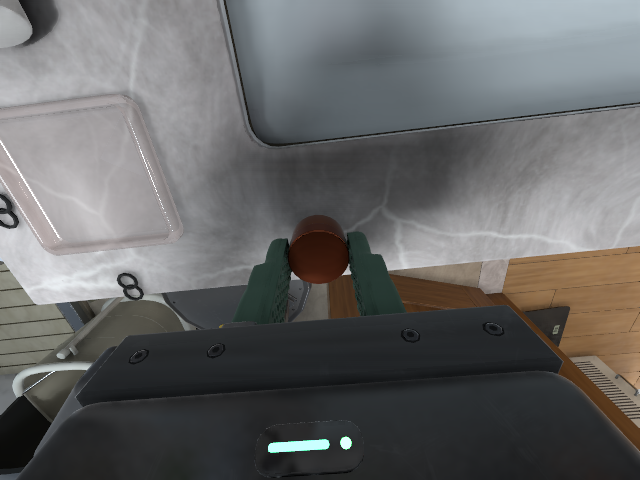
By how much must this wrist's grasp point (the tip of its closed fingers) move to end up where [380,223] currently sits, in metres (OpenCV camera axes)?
(0.046, -0.018, 0.036)

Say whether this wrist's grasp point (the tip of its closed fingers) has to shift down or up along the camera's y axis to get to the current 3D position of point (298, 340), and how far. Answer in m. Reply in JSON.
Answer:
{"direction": "down", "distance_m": 0.021}

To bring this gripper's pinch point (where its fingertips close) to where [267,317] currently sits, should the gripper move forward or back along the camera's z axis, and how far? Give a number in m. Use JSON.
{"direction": "back", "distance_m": 0.065}

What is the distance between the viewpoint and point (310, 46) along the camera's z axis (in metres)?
0.219

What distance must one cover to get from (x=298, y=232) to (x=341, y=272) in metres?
0.034

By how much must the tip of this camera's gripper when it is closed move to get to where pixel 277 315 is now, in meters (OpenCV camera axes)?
(-0.017, 0.026, -0.053)

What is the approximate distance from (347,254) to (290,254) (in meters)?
0.032

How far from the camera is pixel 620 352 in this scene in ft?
4.873

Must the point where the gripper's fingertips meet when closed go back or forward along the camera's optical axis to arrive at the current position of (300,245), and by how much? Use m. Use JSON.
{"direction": "back", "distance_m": 0.019}

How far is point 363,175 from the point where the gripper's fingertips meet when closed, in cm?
6.2

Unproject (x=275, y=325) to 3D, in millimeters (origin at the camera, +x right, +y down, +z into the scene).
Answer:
(-13, 24, 76)

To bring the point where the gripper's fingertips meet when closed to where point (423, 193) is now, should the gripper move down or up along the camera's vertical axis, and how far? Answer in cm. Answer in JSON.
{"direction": "up", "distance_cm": 3.9}

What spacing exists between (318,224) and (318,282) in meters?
0.034

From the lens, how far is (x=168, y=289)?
224 mm

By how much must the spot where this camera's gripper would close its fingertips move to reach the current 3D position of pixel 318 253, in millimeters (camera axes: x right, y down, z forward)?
(0, 2, -16)

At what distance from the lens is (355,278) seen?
12.8 cm

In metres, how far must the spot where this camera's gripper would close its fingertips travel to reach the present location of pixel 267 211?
0.055

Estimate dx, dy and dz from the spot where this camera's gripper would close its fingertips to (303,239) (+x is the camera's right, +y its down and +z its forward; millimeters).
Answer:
(-8, -6, -20)

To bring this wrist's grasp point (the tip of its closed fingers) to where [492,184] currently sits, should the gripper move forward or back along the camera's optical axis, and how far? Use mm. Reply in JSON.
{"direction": "forward", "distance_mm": 23}

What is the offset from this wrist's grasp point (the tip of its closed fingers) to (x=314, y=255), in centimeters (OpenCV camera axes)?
(-0.2, 0.3, -1.6)
